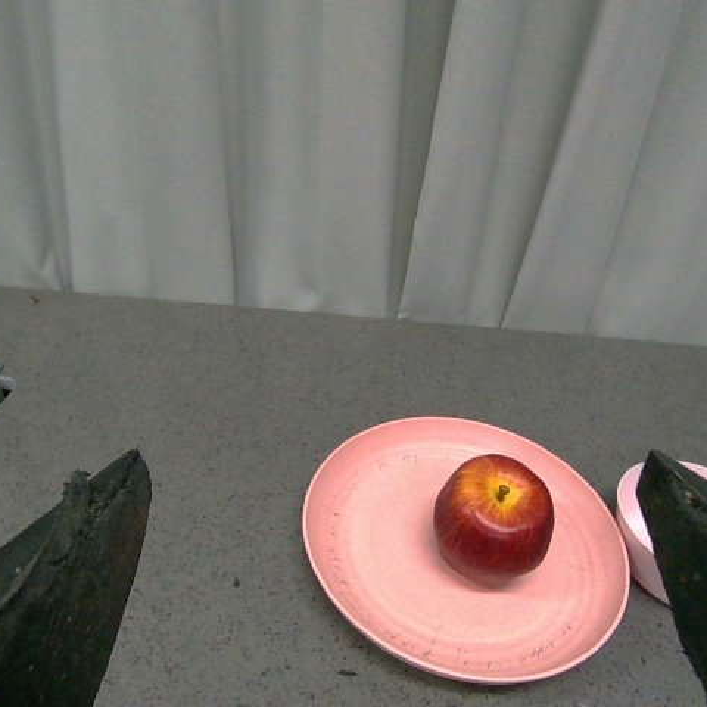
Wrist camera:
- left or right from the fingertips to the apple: Right.
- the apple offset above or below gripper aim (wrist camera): Down 200 mm.
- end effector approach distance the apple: 195 mm.
